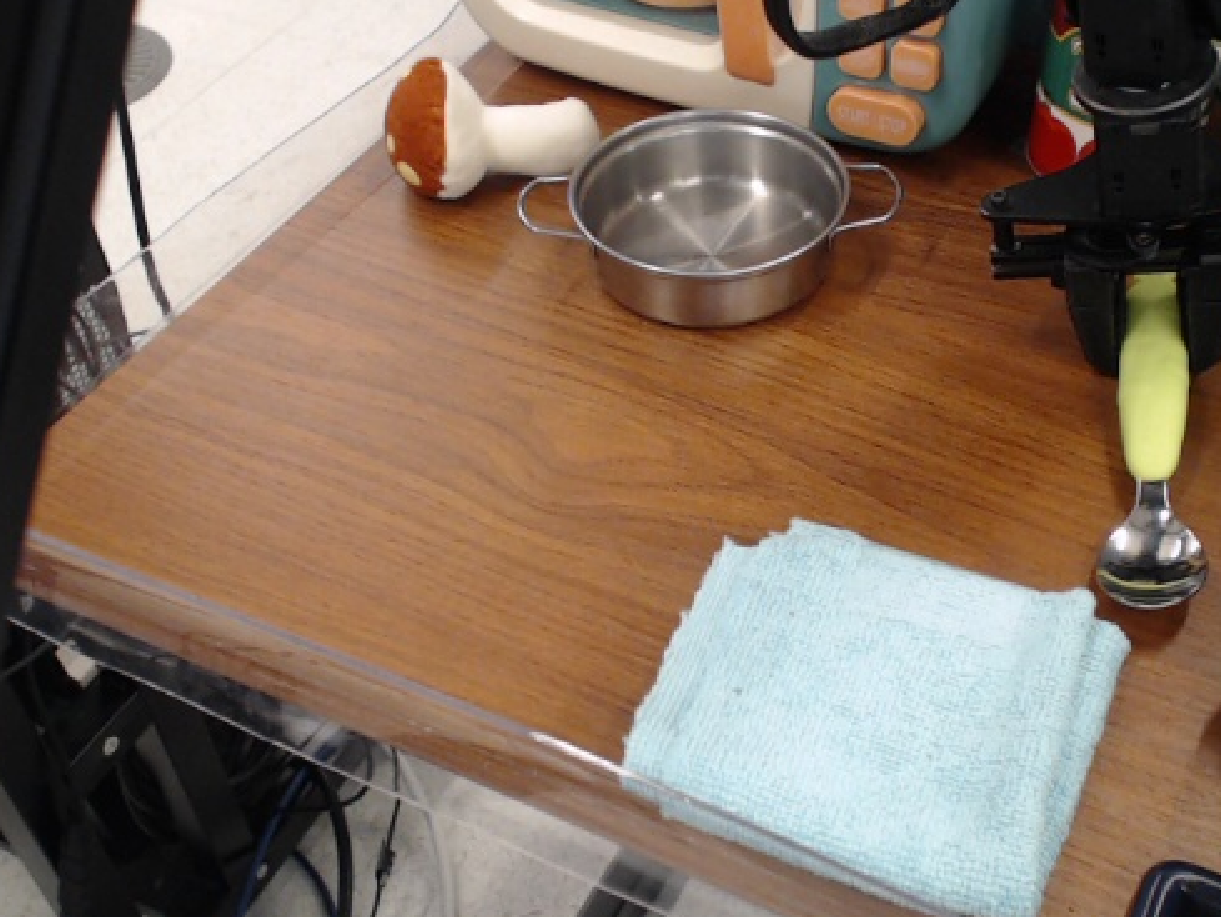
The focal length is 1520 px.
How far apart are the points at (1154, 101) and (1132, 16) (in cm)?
2.6
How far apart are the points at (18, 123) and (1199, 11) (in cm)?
33.6
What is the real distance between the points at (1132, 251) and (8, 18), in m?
0.383
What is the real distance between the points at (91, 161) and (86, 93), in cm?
0.7
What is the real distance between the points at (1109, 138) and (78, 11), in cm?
33.8
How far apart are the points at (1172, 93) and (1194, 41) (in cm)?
1.5
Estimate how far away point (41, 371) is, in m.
0.166
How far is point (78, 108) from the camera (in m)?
0.157
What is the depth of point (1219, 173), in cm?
46.6
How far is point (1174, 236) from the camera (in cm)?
47.8
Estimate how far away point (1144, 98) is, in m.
0.425
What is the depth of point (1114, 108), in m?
0.425
